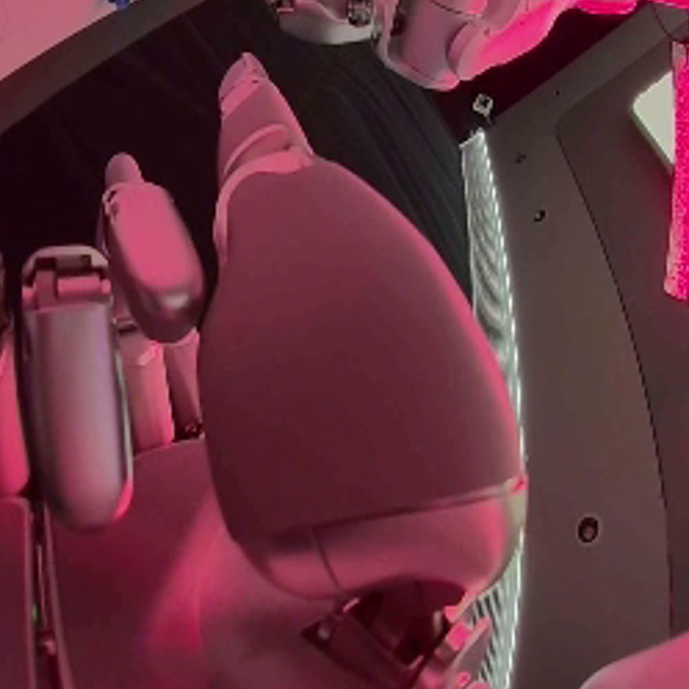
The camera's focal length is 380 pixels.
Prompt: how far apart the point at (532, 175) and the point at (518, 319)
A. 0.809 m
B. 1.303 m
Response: A.

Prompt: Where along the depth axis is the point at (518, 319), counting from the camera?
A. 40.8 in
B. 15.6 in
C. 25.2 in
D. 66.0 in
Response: D.

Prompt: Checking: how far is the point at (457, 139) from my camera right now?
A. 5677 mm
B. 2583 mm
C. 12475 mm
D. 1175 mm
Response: B.

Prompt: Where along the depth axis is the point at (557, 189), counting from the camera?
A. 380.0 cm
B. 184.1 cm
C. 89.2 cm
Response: B.

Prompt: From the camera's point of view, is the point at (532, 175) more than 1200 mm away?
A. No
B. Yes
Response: B.

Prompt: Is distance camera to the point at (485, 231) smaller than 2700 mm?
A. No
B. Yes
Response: B.

